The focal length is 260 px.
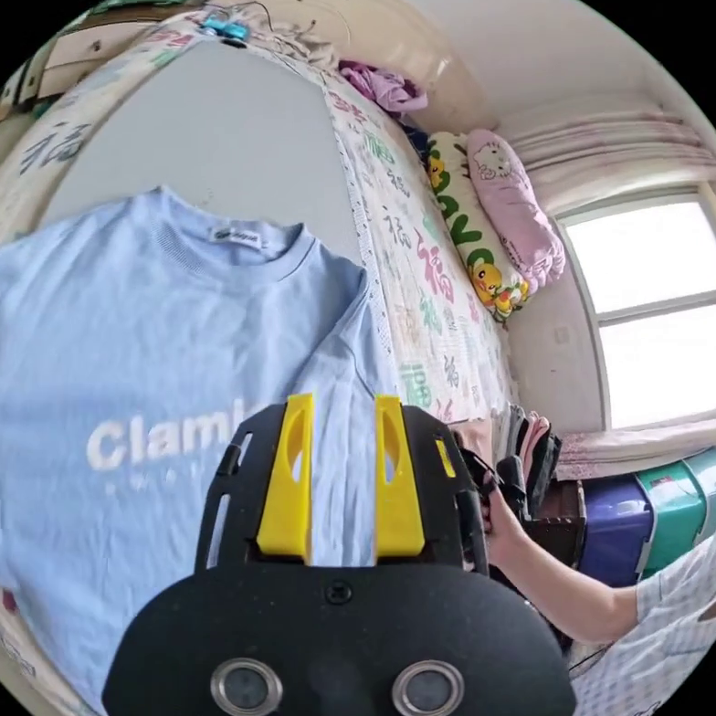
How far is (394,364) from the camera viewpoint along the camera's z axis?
49.7cm

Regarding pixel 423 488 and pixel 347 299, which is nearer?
pixel 423 488

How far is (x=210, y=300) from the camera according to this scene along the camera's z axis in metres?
0.252

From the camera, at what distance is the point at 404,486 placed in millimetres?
73

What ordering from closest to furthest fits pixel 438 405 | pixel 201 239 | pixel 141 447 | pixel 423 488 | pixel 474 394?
pixel 423 488, pixel 141 447, pixel 201 239, pixel 438 405, pixel 474 394

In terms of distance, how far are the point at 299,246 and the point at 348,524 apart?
40.3cm

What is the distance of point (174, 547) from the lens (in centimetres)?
14.9

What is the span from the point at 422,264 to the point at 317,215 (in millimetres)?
406

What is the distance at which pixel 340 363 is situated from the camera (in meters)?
0.364

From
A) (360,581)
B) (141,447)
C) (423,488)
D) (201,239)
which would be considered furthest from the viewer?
(201,239)

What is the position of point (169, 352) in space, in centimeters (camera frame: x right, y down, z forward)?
(-18.1, -1.0, 20.6)

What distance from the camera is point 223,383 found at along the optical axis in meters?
0.241

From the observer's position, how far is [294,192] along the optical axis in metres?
0.409

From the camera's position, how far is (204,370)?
230 millimetres

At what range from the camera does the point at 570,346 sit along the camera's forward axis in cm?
143.9

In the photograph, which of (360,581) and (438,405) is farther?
(438,405)

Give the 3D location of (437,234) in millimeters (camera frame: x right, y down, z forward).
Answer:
(336, -524, 994)

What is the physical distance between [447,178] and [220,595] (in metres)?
1.657

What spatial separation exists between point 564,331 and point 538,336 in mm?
203

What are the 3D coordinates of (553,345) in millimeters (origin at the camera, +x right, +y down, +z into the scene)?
(1379, -128, 1512)

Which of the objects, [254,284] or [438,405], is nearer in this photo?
[254,284]

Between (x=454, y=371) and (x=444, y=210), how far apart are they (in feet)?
3.138
